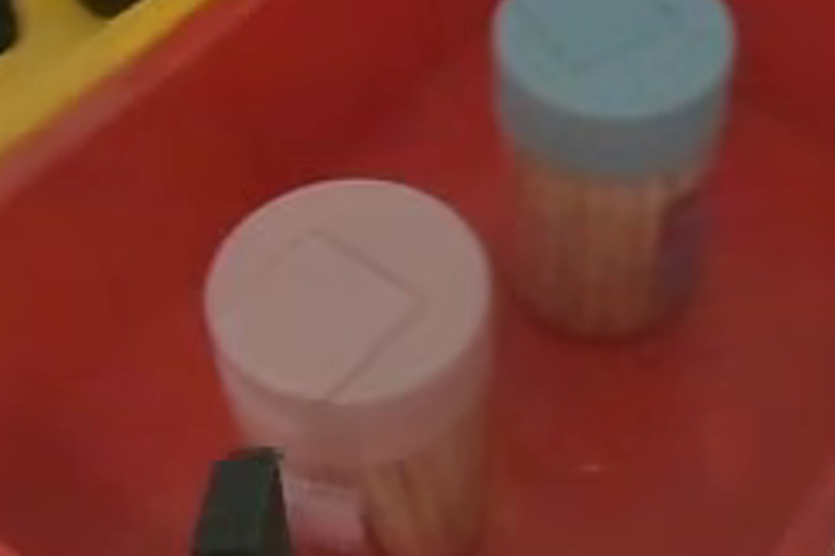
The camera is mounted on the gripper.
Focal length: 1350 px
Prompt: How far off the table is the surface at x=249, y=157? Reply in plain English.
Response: Its height is 28 millimeters.

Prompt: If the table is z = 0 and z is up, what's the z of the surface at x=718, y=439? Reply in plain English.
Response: It's 0 millimeters up.

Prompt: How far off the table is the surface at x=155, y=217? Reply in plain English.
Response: Its height is 33 millimeters.

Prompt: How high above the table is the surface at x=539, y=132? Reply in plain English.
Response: It's 71 millimeters up.

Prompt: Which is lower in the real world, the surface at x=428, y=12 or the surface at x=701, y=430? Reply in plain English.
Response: It's the surface at x=701, y=430.

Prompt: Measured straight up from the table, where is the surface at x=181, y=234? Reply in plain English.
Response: It's 23 millimeters up.

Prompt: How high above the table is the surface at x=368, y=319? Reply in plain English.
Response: Its height is 83 millimeters.

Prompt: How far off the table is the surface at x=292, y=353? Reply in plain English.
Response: Its height is 83 millimeters.

